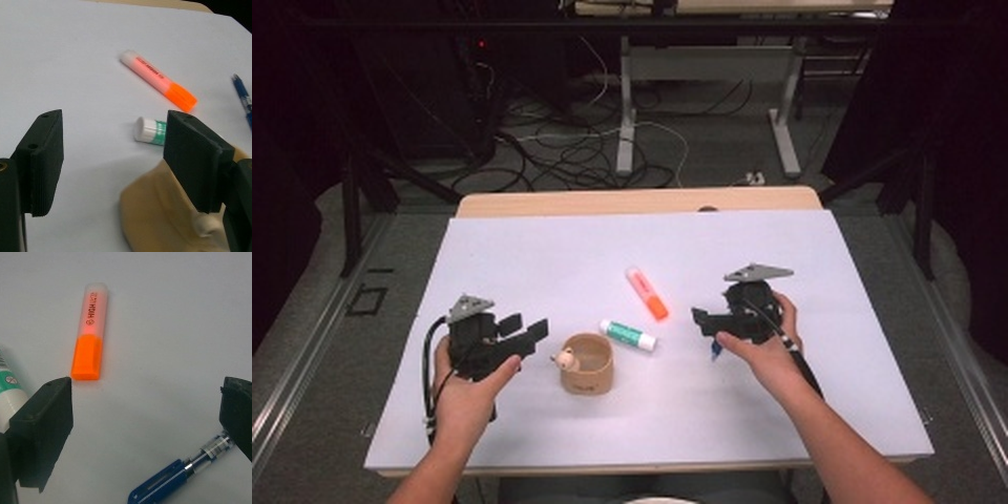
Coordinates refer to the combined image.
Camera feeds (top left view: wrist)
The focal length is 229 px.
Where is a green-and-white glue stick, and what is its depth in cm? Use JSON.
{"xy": [149, 129], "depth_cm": 22.8}
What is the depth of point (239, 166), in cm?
7.2
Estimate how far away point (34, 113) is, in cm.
22.4
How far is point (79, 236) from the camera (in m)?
0.17
